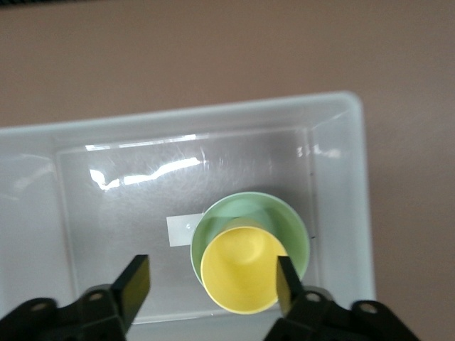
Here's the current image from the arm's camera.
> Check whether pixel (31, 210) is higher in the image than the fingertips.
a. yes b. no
a. yes
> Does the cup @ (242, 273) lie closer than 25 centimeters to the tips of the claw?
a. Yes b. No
a. Yes
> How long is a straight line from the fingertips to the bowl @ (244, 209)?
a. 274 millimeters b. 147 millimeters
b. 147 millimeters
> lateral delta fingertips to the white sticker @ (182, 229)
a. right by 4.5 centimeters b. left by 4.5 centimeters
b. left by 4.5 centimeters
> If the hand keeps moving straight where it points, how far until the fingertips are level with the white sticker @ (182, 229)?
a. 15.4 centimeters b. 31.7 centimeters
a. 15.4 centimeters
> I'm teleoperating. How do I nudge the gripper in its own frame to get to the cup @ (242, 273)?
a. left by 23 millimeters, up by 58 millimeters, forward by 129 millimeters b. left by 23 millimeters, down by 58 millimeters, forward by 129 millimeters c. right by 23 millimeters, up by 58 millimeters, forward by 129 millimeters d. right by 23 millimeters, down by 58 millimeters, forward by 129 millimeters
d. right by 23 millimeters, down by 58 millimeters, forward by 129 millimeters
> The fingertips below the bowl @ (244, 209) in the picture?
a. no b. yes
b. yes
